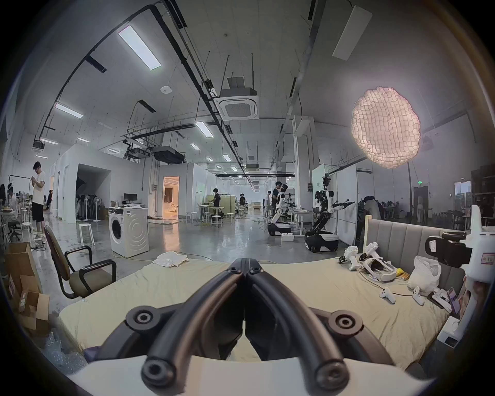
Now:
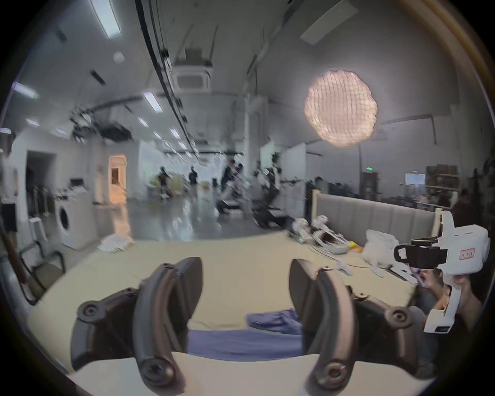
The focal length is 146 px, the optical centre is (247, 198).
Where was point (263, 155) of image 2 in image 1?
[314, 178]
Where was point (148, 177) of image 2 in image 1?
[201, 198]
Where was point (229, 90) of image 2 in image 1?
[275, 114]
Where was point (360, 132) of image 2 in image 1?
[406, 150]
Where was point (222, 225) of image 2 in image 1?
[271, 247]
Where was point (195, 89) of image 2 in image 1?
[244, 117]
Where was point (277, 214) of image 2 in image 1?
[329, 238]
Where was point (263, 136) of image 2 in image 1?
[313, 158]
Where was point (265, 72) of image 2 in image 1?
[306, 92]
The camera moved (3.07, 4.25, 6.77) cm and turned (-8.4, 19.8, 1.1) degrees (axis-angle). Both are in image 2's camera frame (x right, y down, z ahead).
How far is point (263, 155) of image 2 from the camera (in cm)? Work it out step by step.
In image 1: (314, 178)
Lens distortion: small
With the camera's turn undone = (314, 178) rotated by (8.4, -19.8, -1.1) degrees = (260, 157)
Disparity in x = 260 − 263 = -3 px, too small to triangulate
Estimated depth ≈ 469.8 cm
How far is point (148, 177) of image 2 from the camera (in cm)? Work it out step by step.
In image 1: (201, 198)
Lens distortion: too large to triangulate
Estimated depth ≈ 599.5 cm
